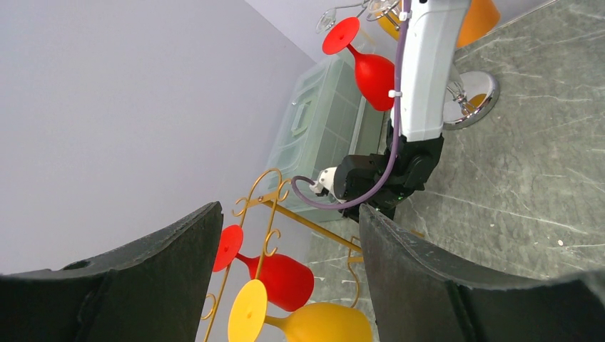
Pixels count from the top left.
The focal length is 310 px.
The off-center distance of the red goblet @ (286, 277) from the gripper centerline is 20 mm left.
In the pointing direction, the distance still to close between the jaws and the red goblet @ (286, 277) is 107 mm.
